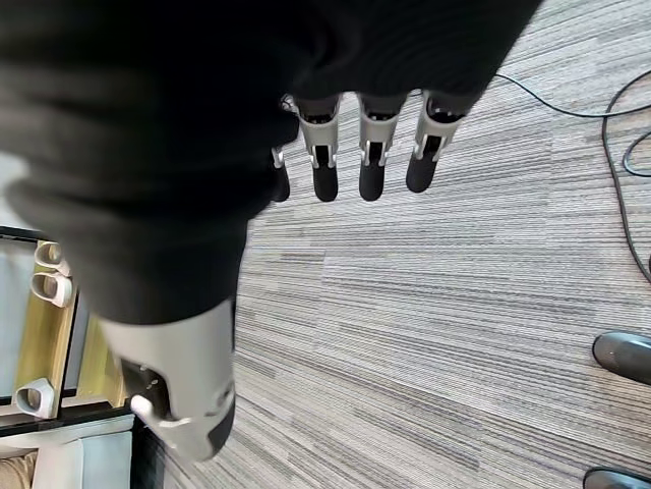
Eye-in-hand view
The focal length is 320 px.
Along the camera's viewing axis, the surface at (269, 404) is 37.1 in out.
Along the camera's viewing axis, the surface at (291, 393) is 35.1 in out.
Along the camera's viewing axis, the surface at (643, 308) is 17.8 in out.
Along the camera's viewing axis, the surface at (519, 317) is 22.1 in out.
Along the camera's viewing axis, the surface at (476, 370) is 23.4 in out.
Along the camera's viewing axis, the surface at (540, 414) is 20.4 in out.
